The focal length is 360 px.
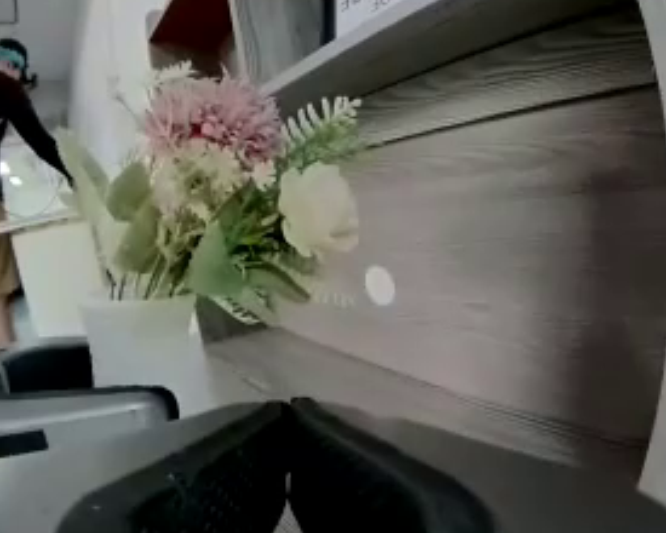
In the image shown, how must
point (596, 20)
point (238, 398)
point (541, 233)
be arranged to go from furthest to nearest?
point (238, 398) → point (541, 233) → point (596, 20)

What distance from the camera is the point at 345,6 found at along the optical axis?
1.065 ft

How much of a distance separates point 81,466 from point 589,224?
0.328 meters

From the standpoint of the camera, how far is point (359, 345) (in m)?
0.505

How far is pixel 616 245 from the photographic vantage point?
0.247 m

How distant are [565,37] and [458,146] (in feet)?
0.429

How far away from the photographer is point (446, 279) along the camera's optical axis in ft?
1.226

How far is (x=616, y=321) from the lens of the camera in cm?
25.8

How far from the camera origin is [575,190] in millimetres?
260

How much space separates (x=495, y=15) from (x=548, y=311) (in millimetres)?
237

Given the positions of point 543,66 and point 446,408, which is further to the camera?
point 446,408

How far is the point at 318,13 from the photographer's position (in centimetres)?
36.8

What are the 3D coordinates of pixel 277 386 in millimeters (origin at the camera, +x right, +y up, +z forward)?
(-72, -162, 482)

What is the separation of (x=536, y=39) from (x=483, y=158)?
4.31 inches

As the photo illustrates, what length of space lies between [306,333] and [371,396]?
0.199 metres

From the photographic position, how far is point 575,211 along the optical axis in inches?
10.46

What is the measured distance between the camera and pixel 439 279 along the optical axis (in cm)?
38.1

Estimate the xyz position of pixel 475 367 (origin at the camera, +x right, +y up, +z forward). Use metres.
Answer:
(0.146, -0.104, 0.370)

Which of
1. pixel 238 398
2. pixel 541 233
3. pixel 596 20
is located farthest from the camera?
pixel 238 398

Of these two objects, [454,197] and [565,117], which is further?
[454,197]

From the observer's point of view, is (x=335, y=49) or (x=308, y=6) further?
(x=308, y=6)

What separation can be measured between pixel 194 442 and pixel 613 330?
310 mm

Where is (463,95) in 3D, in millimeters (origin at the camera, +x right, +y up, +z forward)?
(119, 147, 297)
